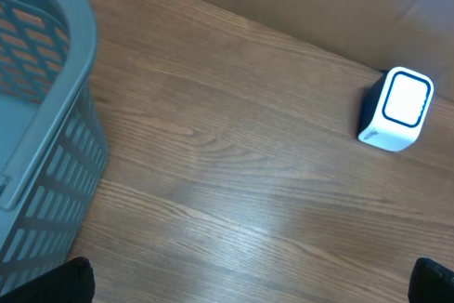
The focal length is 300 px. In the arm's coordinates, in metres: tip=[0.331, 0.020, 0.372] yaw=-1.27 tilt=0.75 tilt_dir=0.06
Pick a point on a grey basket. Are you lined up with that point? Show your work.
Grey basket: pixel (27, 143)
Where the gripper would land if lowered straight down: (190, 255)
Offset right in the picture ≈ -0.121 m
Offset up in the picture ≈ 0.073 m
Picture right, in the arm's axes = (cos(yaw), sin(yaw)) = (cos(-1.27), sin(-1.27)) = (0.296, -0.955)
Picture up, in the arm's axes = (-sin(yaw), cos(yaw)) = (0.955, 0.296)
Move = offset right · picture right + offset up · picture up = -0.121 · (0.296, -0.955) + 0.073 · (0.955, 0.296) = (0.034, 0.137) m
Target = tip + move = (0.331, 0.020) + (0.034, 0.137) = (0.365, 0.157) m
Distance to move = √(0.034² + 0.137²) = 0.141 m
Lined up (within 0.02 m)? 0.141 ≥ 0.02, so no
